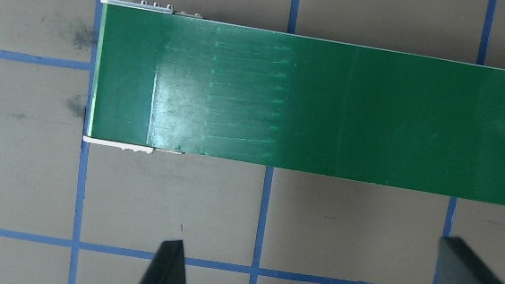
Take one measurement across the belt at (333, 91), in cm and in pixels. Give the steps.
Physical size ~ 14.6 cm
Edges: (320, 174), (341, 43)
Size in pixels = sqrt((341 - 320)**2 + (174 - 43)**2) = 133 px
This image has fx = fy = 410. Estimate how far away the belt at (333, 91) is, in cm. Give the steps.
Depth = focal length * physical size / size in pixels = 410 * 14.6 / 133 = 45.0 cm
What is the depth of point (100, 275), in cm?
55.1
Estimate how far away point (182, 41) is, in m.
0.451
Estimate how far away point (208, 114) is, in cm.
45.7
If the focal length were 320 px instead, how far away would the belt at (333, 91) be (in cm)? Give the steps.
Depth = focal length * physical size / size in pixels = 320 * 14.6 / 133 = 35.1 cm
